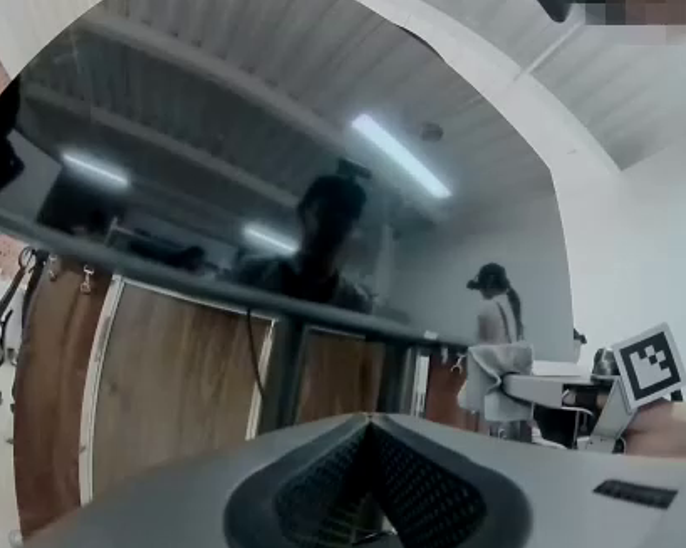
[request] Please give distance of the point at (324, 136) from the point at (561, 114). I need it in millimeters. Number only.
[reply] 2710
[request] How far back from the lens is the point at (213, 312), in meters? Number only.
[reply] 0.641
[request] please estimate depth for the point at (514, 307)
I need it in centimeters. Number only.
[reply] 49.8
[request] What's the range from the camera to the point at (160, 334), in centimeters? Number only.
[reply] 58.1
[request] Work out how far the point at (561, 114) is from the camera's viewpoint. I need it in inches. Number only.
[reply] 64.1
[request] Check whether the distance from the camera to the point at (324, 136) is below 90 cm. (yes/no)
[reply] yes
